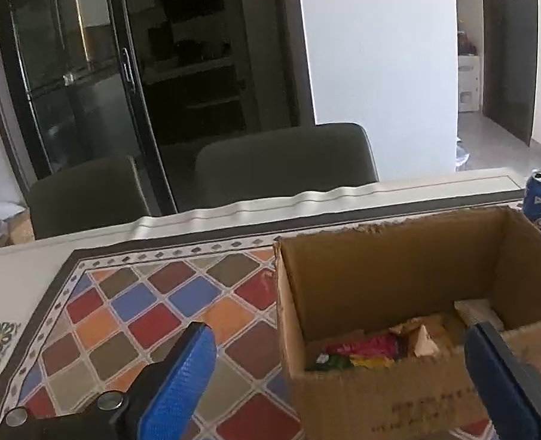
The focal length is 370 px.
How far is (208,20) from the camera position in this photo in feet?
8.901

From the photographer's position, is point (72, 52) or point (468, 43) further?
point (468, 43)

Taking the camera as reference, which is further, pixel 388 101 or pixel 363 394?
pixel 388 101

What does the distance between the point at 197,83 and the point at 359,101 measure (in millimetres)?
2047

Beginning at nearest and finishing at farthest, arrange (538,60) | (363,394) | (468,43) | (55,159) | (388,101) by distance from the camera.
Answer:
(363,394) < (388,101) < (55,159) < (538,60) < (468,43)

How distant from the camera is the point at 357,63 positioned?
1275mm

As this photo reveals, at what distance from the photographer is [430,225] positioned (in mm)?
315

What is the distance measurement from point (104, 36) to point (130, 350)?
1459mm

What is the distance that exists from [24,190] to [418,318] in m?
1.985

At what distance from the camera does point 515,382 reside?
0.236ft

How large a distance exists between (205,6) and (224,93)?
78.4 cm

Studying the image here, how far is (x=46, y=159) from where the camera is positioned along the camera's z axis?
1.665 meters

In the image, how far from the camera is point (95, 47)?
1.402m

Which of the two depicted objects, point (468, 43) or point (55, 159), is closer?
point (55, 159)

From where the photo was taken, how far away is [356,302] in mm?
364

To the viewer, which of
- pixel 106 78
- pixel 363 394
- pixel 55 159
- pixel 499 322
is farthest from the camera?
pixel 55 159

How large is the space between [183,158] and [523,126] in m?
2.980

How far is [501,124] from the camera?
2.846m

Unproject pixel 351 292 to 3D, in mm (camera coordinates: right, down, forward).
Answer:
(80, 73, 357)

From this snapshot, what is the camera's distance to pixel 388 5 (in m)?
1.145

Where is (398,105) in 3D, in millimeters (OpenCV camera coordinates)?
(495, -461, 1350)

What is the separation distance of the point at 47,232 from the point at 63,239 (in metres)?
0.133

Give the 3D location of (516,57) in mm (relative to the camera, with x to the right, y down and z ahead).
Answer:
(2036, -1446, 2407)
